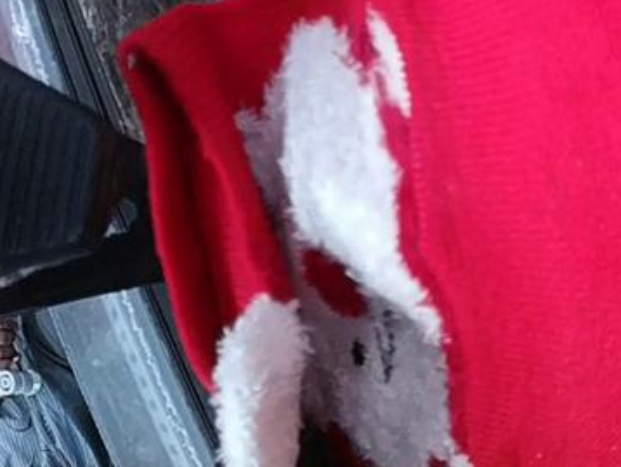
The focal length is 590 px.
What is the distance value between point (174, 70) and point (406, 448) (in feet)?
0.185

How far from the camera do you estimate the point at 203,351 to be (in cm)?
7.9

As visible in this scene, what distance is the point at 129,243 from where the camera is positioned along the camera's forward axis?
99 millimetres

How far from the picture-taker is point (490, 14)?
0.051 m

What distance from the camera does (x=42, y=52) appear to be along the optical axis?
0.793 ft

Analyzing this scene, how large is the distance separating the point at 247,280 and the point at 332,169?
0.018m

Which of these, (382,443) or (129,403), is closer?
(382,443)

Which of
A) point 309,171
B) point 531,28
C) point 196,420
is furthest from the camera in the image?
point 196,420

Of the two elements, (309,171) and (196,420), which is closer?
(309,171)

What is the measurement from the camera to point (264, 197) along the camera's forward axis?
0.248ft

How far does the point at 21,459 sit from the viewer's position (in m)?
0.836

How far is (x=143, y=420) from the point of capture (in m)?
0.292

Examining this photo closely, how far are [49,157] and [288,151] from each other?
0.029m

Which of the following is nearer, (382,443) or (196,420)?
(382,443)

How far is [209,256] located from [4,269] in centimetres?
2.7

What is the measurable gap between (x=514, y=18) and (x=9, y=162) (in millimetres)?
58

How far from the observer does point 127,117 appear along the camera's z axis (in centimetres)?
16.2

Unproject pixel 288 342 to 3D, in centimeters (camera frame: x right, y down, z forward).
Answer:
(-0.3, 1.3, 7.0)

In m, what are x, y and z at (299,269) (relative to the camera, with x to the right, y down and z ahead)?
(-0.001, 0.005, 0.077)

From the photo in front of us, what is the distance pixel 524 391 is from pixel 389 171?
0.091ft

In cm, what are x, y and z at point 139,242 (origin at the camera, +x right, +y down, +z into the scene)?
(-2.9, 0.1, 9.9)

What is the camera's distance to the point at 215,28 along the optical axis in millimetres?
74

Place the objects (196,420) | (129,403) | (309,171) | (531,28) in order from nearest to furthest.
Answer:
(531,28)
(309,171)
(196,420)
(129,403)
